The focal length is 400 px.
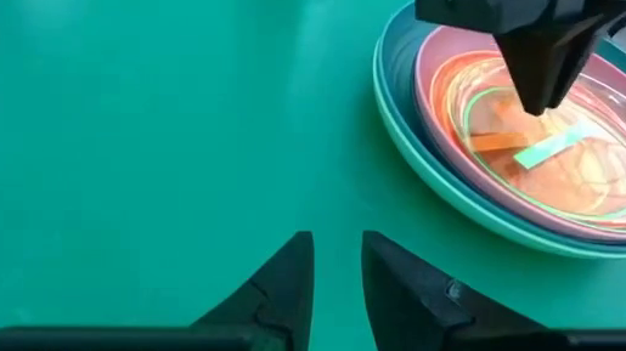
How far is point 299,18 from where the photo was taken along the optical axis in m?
0.374

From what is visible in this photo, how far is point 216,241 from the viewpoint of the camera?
0.741 ft

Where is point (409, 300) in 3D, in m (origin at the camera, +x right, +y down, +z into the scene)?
(0.017, 0.023, 0.072)

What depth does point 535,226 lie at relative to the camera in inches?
9.15

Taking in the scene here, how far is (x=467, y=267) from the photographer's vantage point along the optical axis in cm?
25.3

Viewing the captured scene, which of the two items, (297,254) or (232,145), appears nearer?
(297,254)

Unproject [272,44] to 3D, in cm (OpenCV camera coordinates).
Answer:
(-3.5, -11.4, 34.3)

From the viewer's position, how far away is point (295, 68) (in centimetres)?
33.0

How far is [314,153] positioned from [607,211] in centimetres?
19.1

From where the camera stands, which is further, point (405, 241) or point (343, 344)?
point (405, 241)

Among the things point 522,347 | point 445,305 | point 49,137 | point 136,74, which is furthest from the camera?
point 136,74

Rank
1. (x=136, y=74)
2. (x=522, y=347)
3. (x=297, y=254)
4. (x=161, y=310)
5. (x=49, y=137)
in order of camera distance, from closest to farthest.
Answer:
1. (x=522, y=347)
2. (x=297, y=254)
3. (x=161, y=310)
4. (x=49, y=137)
5. (x=136, y=74)

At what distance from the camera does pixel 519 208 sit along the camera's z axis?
23.0cm

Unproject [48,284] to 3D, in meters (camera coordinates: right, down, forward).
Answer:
(-0.133, 0.055, 0.191)

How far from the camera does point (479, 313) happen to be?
63 millimetres

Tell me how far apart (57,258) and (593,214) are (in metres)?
0.314

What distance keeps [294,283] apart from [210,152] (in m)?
0.203

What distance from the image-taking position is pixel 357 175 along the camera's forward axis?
10.92 inches

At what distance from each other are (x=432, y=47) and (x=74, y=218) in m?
0.259

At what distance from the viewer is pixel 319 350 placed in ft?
0.665

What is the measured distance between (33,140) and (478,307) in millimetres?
267

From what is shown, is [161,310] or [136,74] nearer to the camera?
[161,310]

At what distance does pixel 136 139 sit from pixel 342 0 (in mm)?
263
